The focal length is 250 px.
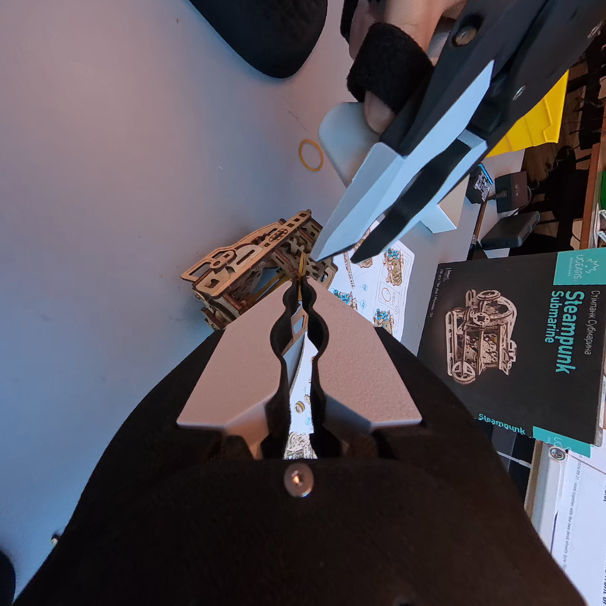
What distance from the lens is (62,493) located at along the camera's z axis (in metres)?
0.146

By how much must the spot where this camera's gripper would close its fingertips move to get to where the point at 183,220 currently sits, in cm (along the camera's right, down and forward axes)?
(-8.2, -4.5, 2.6)

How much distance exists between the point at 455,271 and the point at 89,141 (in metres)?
0.407

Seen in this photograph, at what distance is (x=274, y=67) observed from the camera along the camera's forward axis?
20.6 cm

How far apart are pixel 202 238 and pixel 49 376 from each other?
0.393 ft

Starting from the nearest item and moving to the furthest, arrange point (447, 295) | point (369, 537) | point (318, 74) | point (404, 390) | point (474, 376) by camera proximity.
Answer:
point (369, 537), point (404, 390), point (318, 74), point (474, 376), point (447, 295)

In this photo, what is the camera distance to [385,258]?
0.312 meters

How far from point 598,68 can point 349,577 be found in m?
3.175

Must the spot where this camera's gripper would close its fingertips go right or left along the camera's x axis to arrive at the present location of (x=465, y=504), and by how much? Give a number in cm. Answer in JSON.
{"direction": "right", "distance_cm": 3.2}

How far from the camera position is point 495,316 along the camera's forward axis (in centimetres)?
30.4

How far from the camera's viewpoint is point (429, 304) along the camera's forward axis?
376mm

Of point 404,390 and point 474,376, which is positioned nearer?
point 404,390

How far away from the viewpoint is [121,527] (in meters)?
0.044

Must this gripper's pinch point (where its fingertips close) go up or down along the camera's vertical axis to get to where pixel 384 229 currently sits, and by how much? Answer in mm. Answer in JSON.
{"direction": "up", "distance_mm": 37}

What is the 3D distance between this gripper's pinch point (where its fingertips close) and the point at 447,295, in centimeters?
29.1

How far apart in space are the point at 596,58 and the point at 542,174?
1.459 meters

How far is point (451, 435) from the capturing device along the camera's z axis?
62 mm

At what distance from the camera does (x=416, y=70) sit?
0.101 meters

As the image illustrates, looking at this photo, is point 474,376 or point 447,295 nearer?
point 474,376

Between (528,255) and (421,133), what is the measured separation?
11.77 inches

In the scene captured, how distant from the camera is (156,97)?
6.56 inches

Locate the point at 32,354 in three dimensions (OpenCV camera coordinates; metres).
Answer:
(-0.146, 0.028, 0.137)

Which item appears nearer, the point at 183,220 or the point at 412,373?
the point at 412,373

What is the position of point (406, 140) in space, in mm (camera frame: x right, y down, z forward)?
(41, -64, 100)

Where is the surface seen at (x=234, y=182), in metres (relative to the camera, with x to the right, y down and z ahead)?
(-0.054, -0.094, 0.199)

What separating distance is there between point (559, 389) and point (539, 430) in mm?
44

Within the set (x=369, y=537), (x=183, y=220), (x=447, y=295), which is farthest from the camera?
(x=447, y=295)
